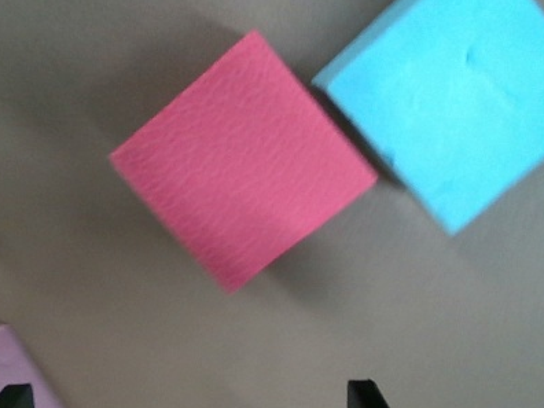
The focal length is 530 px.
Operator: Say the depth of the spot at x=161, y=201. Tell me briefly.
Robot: I'd estimate 6.4 inches.
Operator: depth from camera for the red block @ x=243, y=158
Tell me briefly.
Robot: 6.3 inches from the camera.
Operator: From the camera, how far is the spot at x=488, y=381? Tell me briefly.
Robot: The camera is 9.5 inches from the spot at x=488, y=381.
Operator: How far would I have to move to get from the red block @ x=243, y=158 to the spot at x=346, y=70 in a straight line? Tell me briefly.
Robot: My estimate is 1.5 inches.
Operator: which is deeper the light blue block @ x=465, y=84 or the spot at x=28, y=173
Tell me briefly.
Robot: The spot at x=28, y=173 is the more distant one.
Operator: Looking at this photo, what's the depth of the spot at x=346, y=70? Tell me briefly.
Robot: The camera is 6.1 inches from the spot at x=346, y=70.
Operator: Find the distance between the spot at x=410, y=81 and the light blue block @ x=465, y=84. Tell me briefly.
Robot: About 0.6 inches apart.
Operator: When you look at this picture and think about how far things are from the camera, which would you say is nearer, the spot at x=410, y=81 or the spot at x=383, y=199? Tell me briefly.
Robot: The spot at x=410, y=81 is the nearer one.
